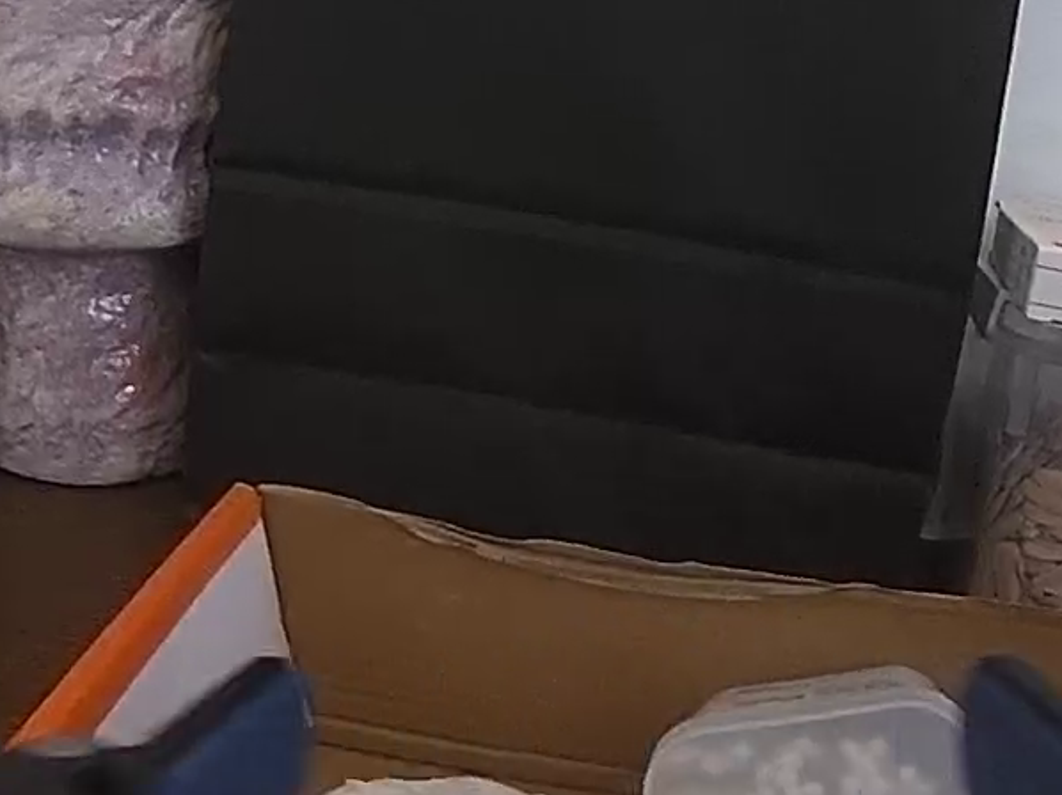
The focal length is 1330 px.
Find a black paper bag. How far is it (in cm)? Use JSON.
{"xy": [629, 2], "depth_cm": 41.1}
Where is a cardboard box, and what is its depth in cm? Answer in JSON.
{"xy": [540, 668], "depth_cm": 32.7}
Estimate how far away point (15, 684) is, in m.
0.337
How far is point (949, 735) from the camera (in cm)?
25.4
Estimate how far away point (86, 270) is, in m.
0.451
